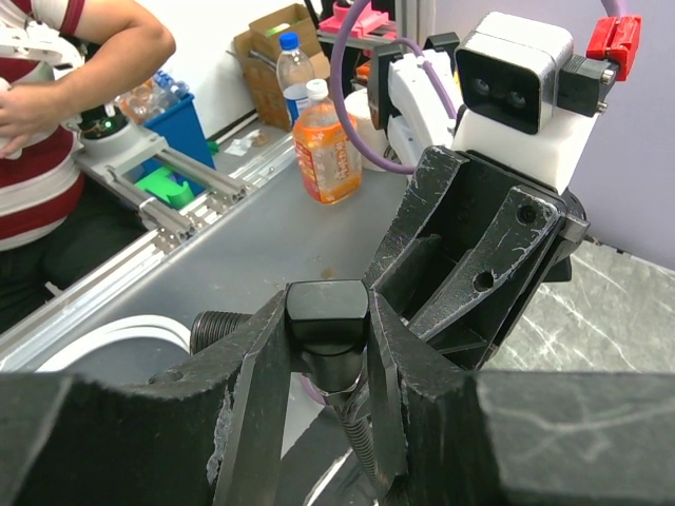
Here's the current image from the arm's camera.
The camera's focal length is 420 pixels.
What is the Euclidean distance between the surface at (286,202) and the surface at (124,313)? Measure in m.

The real-world distance between the surface at (286,202) and the surface at (124,313) is approximately 0.319 m.

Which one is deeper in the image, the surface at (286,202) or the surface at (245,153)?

When the surface at (245,153) and the surface at (286,202) are compared by camera distance, the farther is the surface at (245,153).

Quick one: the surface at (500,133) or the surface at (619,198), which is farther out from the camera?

Of the surface at (619,198) and the surface at (500,133), the more remote from the camera is the surface at (619,198).

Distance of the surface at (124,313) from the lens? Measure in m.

Along the camera's viewing axis, the surface at (124,313) is 0.627 m out.

